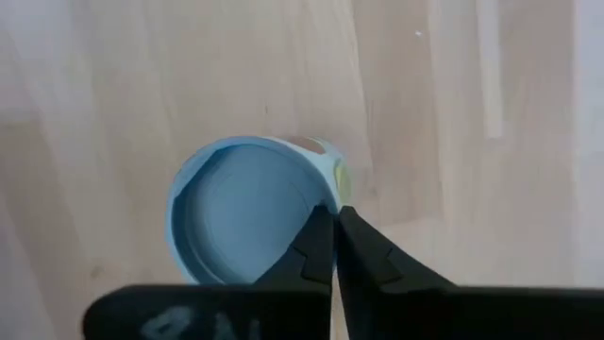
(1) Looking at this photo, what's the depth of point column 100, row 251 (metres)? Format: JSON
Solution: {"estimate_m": 0.239}
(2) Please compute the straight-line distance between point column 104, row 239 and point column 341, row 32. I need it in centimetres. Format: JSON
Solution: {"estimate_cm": 23.5}
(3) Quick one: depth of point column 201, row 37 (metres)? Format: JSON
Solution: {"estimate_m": 0.204}
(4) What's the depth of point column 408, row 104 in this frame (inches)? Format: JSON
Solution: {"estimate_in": 8.2}
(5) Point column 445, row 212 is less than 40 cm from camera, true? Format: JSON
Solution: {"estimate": true}
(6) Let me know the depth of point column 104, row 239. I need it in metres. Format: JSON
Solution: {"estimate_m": 0.237}
